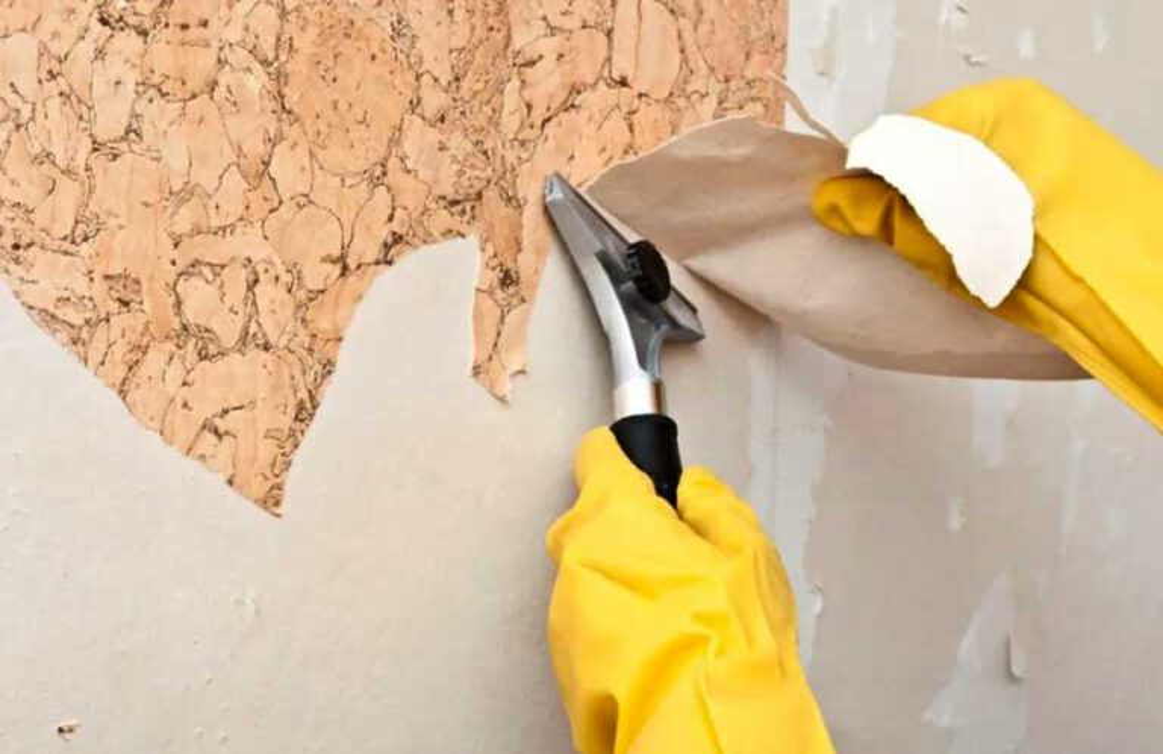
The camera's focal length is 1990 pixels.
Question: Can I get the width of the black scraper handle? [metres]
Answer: 0.027

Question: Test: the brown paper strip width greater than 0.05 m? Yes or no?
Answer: Yes.

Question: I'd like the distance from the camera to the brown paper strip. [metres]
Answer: 1.110

